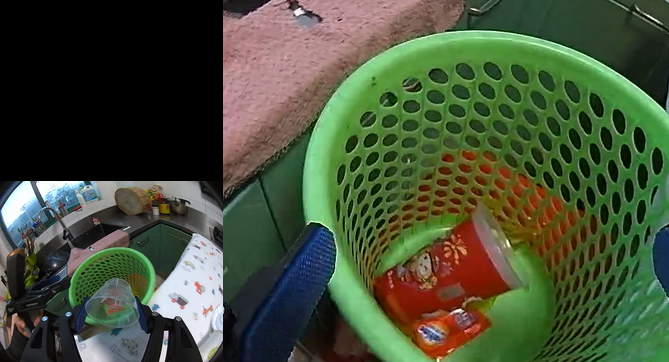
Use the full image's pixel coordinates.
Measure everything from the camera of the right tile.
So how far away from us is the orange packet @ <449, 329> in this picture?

37cm, roughly.

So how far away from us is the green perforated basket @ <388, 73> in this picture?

25cm, roughly.

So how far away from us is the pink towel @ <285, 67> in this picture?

26cm, roughly.

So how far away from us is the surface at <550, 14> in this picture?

77cm, roughly.

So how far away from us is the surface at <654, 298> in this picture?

24cm, roughly.

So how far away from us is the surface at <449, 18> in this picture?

42cm, roughly.

